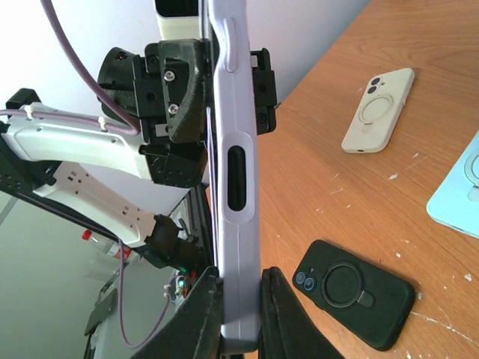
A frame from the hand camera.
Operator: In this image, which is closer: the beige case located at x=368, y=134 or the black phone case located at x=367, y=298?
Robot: It's the black phone case.
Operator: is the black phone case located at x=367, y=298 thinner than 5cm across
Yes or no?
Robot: no
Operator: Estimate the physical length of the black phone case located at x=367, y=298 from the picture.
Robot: I'd put the black phone case located at x=367, y=298 at 14.6cm.
